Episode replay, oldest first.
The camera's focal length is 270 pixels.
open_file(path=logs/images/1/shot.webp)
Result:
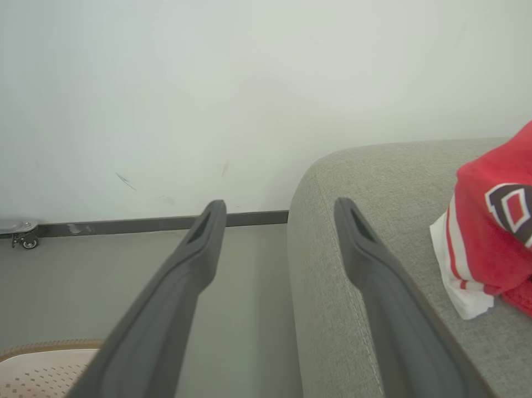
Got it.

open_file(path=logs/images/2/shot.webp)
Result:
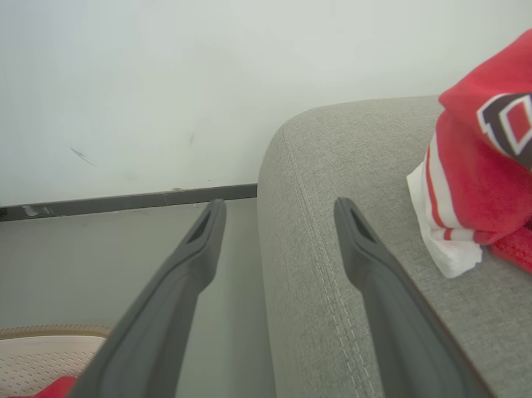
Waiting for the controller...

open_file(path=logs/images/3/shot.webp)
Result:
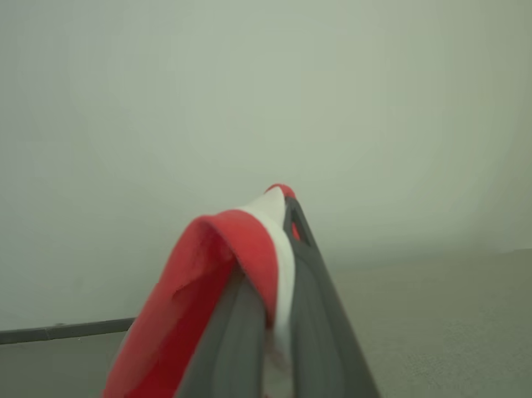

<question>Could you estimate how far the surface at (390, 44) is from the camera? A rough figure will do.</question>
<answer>Maybe 0.55 m.</answer>
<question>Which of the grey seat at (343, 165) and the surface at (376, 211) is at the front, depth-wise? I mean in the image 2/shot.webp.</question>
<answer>It's the surface at (376, 211).</answer>
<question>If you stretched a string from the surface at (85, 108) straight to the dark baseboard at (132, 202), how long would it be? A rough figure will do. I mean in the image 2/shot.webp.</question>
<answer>Looks like 0.27 m.</answer>
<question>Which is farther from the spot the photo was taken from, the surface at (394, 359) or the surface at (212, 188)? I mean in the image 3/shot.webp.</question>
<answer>It's the surface at (212, 188).</answer>
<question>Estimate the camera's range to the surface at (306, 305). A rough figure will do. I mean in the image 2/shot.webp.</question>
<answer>0.20 m from the camera.</answer>
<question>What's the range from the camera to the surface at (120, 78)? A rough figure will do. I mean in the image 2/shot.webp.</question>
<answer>The depth is 0.59 m.</answer>
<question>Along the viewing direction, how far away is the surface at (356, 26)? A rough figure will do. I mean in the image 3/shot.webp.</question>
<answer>Its depth is about 0.52 m.</answer>
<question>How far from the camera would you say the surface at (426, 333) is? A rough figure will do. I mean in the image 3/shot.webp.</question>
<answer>0.41 m from the camera.</answer>
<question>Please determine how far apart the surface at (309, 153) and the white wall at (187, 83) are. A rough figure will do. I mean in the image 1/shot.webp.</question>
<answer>approx 0.33 m</answer>
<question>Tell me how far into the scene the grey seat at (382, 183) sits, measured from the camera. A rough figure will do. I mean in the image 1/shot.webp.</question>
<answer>It's 0.35 m away.</answer>
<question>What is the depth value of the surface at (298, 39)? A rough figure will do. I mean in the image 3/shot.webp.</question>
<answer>Maybe 0.52 m.</answer>
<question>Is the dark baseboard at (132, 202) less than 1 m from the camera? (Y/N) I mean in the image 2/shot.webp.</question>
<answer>Y.</answer>
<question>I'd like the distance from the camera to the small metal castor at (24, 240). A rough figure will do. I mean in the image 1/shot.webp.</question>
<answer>Estimated at 0.79 m.</answer>
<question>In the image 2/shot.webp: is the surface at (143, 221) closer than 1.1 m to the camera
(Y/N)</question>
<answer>Y.</answer>
